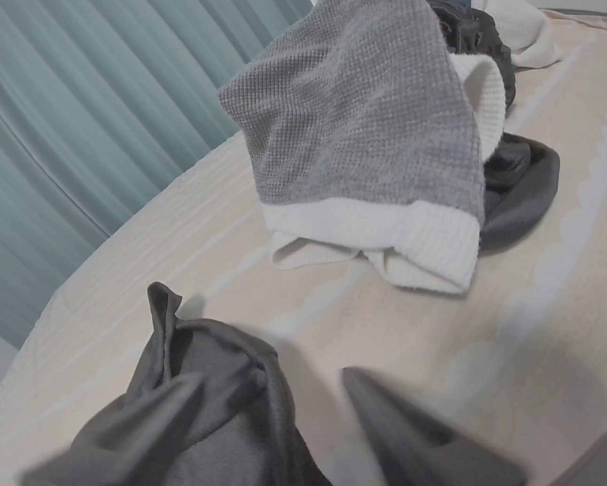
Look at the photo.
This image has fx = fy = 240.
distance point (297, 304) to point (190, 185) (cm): 55.4
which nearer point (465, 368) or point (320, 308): point (465, 368)
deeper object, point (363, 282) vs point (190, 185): point (190, 185)
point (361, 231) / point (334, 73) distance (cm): 9.9
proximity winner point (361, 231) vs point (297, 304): point (361, 231)
